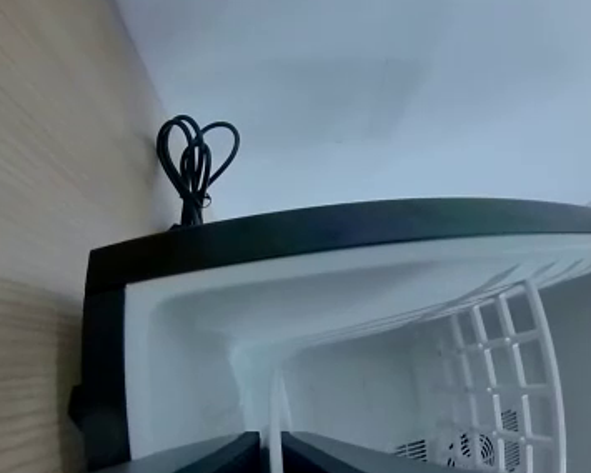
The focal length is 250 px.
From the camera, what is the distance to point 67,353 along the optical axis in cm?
7.3

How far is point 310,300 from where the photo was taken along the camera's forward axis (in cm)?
12.0

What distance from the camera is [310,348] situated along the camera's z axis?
256 millimetres

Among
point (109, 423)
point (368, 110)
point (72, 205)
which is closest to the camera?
point (109, 423)

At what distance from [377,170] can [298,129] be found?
0.664 ft

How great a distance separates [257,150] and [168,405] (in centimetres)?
40.7

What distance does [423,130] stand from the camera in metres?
0.44

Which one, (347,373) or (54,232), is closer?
(54,232)

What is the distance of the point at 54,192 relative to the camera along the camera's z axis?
3.64 inches

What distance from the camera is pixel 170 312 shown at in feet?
0.27

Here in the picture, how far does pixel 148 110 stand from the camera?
24.8cm

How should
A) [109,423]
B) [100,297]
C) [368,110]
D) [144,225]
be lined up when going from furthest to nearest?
[368,110] > [144,225] > [100,297] > [109,423]

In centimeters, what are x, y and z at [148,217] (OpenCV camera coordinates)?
(-12.4, -2.2, 19.9)

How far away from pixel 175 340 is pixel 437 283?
128 mm

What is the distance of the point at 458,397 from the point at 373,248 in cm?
19.9

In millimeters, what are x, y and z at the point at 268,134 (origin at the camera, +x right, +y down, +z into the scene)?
(-38, -162, 400)

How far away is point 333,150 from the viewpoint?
458 millimetres

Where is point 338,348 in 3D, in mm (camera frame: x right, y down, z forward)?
(51, 122, 259)

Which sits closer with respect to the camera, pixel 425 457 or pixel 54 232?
pixel 54 232

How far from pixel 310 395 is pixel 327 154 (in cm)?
39.2

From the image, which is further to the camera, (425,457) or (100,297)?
(425,457)

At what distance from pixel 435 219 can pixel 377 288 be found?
0.04m

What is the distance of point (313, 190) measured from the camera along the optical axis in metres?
0.55
